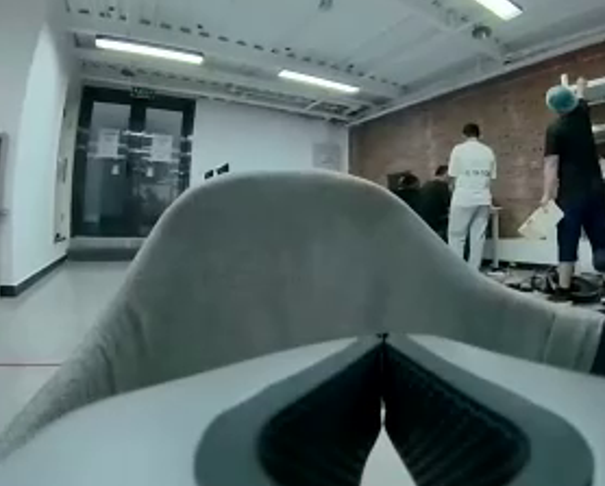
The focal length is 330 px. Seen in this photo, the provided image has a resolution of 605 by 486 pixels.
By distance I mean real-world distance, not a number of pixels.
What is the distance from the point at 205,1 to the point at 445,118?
355.1 cm

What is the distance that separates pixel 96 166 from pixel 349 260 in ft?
17.017

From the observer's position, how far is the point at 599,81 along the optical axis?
6.196 ft

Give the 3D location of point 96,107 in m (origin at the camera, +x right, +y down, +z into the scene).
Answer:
(-3.058, -1.793, 4.322)

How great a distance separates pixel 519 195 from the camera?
11.297 feet

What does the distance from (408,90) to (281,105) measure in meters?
2.106

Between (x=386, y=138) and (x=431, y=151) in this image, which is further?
(x=386, y=138)

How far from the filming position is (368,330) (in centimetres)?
33.6

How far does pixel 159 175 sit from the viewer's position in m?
4.768

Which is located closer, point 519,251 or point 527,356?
point 527,356

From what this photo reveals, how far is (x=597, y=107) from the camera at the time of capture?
2.363m

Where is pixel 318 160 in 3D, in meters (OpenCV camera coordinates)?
(0.247, -1.360, 5.356)

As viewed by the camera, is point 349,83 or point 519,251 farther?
point 349,83

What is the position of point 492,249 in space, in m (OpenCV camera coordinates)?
(2.439, 0.161, 3.850)

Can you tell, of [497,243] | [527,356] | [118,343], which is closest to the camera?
[118,343]

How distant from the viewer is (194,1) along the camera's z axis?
9.371 ft

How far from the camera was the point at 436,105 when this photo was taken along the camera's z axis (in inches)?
172.84

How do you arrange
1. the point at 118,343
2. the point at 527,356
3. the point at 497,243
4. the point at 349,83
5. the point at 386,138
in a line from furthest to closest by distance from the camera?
the point at 386,138 → the point at 349,83 → the point at 497,243 → the point at 527,356 → the point at 118,343

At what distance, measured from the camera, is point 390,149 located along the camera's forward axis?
5.400 metres

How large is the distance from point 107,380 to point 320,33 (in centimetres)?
414.5

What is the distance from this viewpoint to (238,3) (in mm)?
2891

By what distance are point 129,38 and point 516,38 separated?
468.7cm
